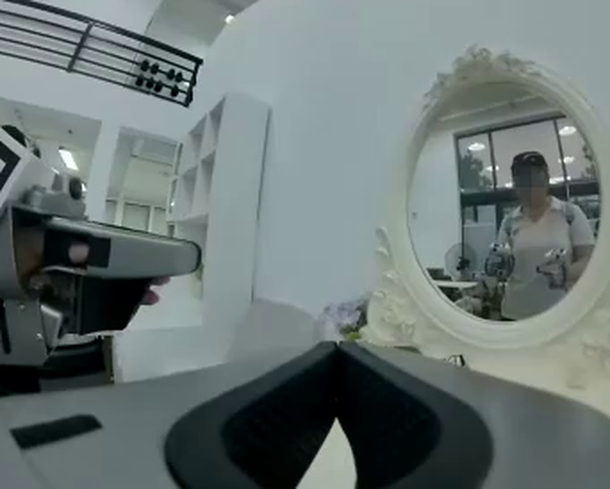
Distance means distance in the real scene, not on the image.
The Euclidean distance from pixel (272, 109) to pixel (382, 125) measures 83 cm.
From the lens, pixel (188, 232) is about 162 cm away.
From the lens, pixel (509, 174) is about 52 cm away.
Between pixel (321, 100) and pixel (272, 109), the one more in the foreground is pixel (321, 100).
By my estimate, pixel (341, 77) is 96 cm from the camera.
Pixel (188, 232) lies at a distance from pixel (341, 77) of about 125 cm.
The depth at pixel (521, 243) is 49 cm.
